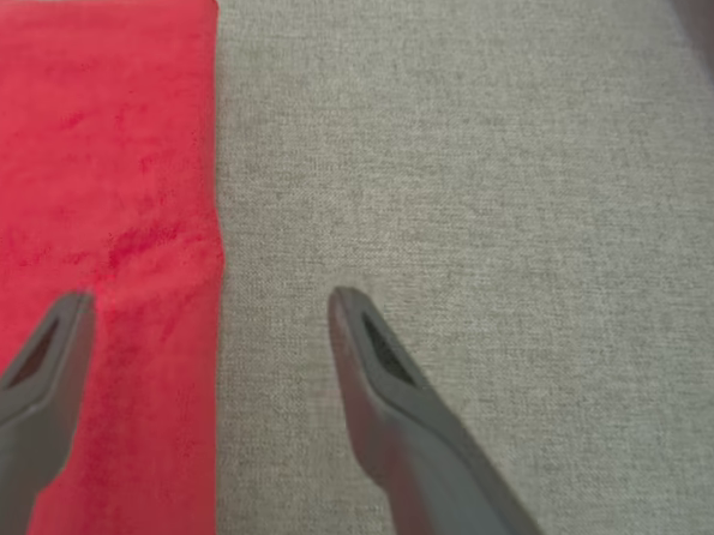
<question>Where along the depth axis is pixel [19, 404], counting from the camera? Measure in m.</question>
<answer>around 0.074 m</answer>
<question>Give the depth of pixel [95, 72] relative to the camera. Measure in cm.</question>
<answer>around 16.0 cm</answer>
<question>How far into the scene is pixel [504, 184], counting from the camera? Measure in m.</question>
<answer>around 0.200 m</answer>
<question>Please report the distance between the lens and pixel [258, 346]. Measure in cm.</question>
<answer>around 16.6 cm</answer>
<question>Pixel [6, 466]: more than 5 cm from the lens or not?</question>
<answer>yes</answer>
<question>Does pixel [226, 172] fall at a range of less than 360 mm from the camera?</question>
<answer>yes</answer>
